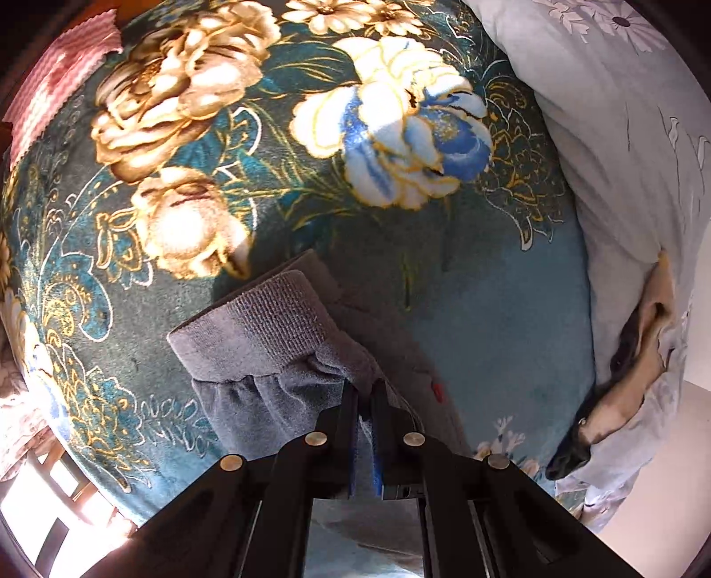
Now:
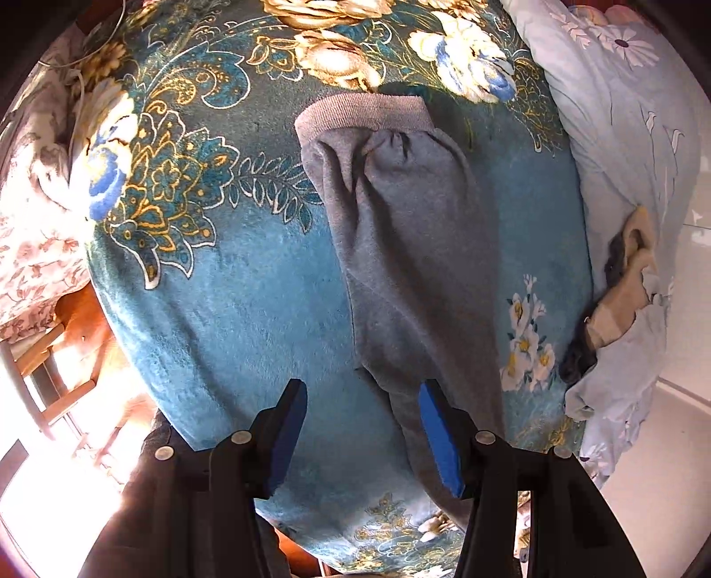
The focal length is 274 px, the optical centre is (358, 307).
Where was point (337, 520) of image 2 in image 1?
out of view
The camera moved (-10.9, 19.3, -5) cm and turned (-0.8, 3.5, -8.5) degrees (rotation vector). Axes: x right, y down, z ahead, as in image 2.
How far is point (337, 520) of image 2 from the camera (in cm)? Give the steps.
In image 1: out of view, so can't triangulate
Depth by eye ~ 32.1 cm
